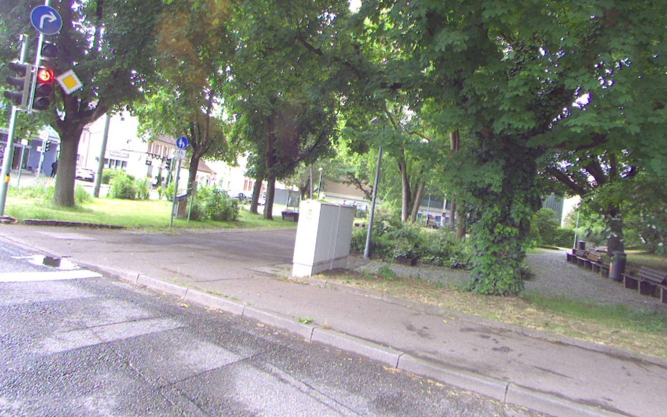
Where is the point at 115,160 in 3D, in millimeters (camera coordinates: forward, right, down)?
(58868, -26850, -5778)

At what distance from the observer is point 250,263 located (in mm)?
9959

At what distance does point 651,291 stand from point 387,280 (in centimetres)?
1028

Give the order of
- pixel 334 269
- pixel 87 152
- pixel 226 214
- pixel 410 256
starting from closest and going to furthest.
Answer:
pixel 334 269
pixel 410 256
pixel 226 214
pixel 87 152

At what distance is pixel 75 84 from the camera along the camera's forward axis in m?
10.8

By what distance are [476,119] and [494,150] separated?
102 centimetres

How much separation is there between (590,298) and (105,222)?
13022 mm

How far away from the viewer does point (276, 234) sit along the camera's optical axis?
18.6 m

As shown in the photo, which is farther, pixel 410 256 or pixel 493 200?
pixel 410 256

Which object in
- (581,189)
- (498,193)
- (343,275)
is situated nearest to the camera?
(498,193)

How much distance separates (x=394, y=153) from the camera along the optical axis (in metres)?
7.80

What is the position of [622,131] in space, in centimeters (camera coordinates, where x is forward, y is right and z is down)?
(610, 378, -98)

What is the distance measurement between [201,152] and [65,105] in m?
15.2

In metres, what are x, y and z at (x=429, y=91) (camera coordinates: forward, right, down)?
(7.73, 1.58, -1.85)

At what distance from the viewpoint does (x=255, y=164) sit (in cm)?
2776

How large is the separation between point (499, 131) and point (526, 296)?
3528 mm

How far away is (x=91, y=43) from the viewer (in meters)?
14.0

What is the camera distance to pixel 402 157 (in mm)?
7761

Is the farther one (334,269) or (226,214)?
(226,214)

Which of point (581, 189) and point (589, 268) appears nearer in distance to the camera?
point (589, 268)

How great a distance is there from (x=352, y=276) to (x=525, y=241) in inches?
125

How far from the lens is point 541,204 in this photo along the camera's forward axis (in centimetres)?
872

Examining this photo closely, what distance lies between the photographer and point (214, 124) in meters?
30.6
